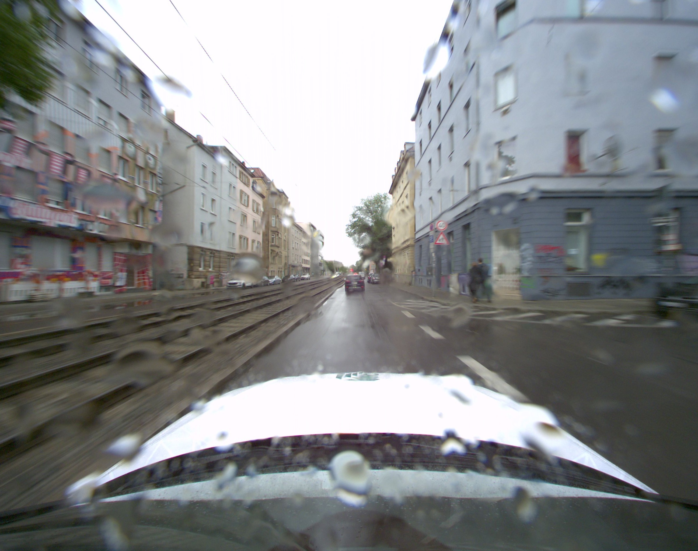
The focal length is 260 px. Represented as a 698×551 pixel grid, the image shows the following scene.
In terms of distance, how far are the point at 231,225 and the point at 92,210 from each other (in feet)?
56.1

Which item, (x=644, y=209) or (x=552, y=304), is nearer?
(x=552, y=304)

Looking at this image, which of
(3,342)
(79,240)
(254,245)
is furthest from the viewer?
(254,245)

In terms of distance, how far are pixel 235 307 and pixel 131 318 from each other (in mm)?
3939

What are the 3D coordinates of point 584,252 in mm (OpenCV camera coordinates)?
(10171, -923, 11501)

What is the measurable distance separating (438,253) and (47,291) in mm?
24857

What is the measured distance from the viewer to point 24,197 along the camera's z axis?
14.2 m

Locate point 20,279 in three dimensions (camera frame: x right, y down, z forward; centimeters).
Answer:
(-1799, 32, 1409)

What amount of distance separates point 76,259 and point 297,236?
58029mm

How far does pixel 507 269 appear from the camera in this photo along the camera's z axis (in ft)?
42.3

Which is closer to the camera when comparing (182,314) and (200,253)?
(182,314)

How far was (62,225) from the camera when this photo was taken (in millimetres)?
15795

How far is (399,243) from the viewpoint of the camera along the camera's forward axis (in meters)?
37.4

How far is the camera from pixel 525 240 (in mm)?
11305

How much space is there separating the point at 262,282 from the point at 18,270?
21.9 m

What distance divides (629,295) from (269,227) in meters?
48.9

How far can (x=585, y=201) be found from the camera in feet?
36.2

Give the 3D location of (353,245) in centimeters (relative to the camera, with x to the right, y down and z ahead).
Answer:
(-15, -581, 5360)

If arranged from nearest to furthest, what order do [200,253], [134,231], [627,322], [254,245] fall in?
1. [627,322]
2. [134,231]
3. [200,253]
4. [254,245]

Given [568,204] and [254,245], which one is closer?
[568,204]

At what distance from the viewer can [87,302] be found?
15302 millimetres

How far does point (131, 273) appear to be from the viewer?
76.7 ft

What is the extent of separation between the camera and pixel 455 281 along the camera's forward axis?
15.2m
